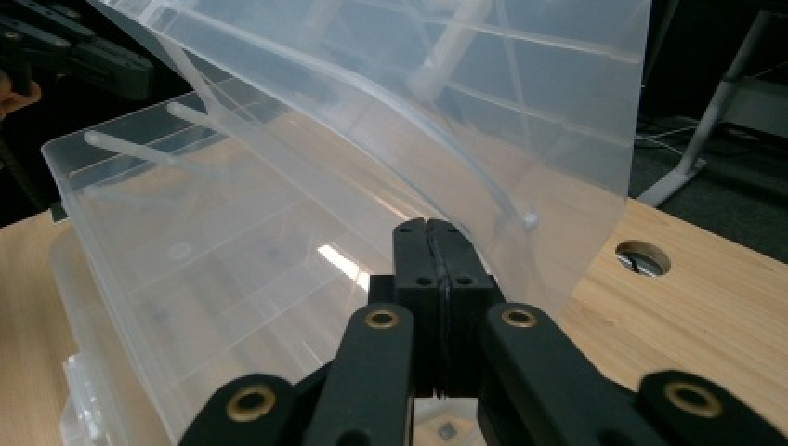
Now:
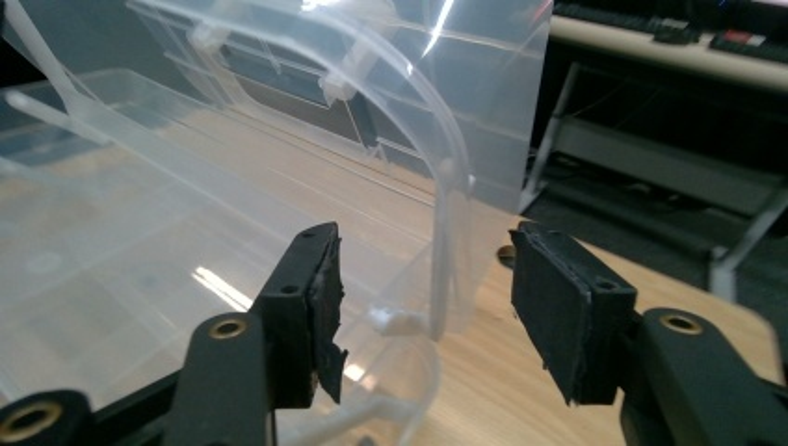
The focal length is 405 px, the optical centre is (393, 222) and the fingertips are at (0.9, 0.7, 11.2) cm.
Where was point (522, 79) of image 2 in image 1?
[616, 83]
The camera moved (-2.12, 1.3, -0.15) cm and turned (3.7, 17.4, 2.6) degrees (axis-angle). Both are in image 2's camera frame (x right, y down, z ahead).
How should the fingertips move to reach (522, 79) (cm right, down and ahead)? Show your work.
Same point in image 1: (616, 83)
Lens distortion: small
Corrected for the turn = (616, 83) rotated by (-3.7, -17.4, -2.6) degrees = (467, 118)
Shift in x = 467 - 522 = -55 px
Pixels from centre = 467 - 393 = 74 px
Depth = (focal length * move right - pixels from centre * move ahead) / shift = (405 * (-2.12) - 74 * (-0.15)) / (-55) = (-858.6 - (-11.1)) / (-55) = -847.5 / (-55) = 15.4 cm
Right of the camera = (x - centre x) * depth / focal length = (522 - 393) * 15.4 / 405 = 4.9 cm
Down from the camera = (y - centre y) * depth / focal length = (79 - 222) * 15.4 / 405 = -5.4 cm
From the fingertips = (right, down, depth) - fingertips = (4.9, -5.4, 15.4) - (0.9, 0.7, 11.2) = (4.0, -6.1, 4.2) cm
Would closing now pinch that exact spot? no
